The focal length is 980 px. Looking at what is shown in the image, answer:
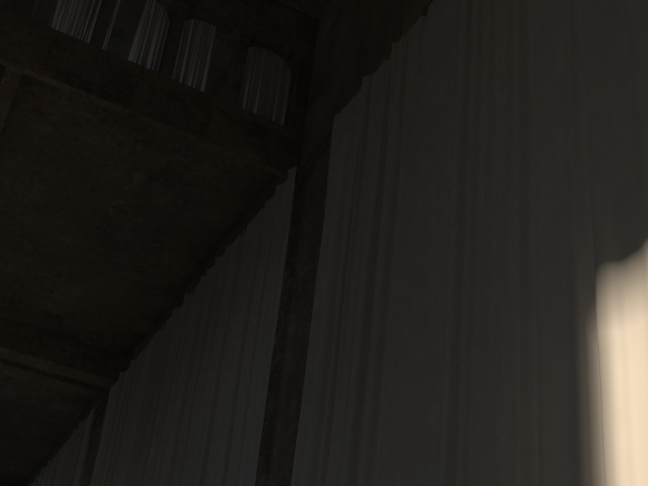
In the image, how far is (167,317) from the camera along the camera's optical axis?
53.7 ft

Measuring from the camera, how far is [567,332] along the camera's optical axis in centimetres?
587

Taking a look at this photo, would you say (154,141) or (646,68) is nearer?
(646,68)

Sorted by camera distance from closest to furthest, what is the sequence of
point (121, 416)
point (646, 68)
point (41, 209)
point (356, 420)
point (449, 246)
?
point (646, 68), point (449, 246), point (356, 420), point (41, 209), point (121, 416)

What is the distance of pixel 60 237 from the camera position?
15.1 meters

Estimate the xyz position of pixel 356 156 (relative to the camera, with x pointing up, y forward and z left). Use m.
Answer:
(0.86, 10.09, -0.34)

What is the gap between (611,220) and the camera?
230 inches

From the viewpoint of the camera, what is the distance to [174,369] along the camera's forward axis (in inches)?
555

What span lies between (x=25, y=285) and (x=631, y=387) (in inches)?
512

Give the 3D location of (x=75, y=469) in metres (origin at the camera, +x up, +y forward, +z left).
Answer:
(-4.32, 18.43, 4.74)

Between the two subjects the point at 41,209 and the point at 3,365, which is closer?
the point at 41,209

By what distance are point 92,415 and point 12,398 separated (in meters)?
2.68

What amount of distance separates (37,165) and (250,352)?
4626 mm

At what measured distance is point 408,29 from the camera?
10.6 m

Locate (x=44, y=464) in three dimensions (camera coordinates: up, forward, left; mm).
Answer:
(-5258, 23001, 6659)

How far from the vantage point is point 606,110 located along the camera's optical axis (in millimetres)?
6331

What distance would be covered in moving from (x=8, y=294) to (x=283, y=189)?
266 inches

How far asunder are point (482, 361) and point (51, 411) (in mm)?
15921

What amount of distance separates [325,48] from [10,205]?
5178 mm

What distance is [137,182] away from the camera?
45.0 feet

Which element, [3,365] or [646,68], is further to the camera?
[3,365]

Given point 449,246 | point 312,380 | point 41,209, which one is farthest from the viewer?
point 41,209

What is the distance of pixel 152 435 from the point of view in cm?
1405
